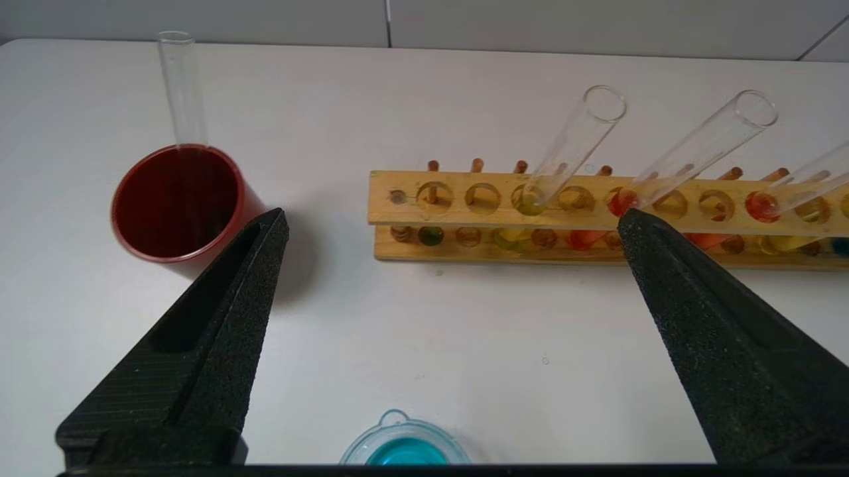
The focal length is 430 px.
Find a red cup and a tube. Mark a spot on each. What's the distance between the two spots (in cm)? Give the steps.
Red cup: pixel (187, 203), depth ≈ 32.1 cm
Tube: pixel (747, 114), depth ≈ 17.8 cm
Gap in the image plane ≈ 31.4 cm
Depth gap = 32.1 − 17.8 = 14.3 cm
Distance = √(gap in the image plane² + depth gap²) = √(31.4² + 14.3²) = 34.5 cm
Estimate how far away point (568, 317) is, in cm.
33.3
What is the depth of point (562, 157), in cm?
21.0
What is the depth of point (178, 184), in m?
0.302
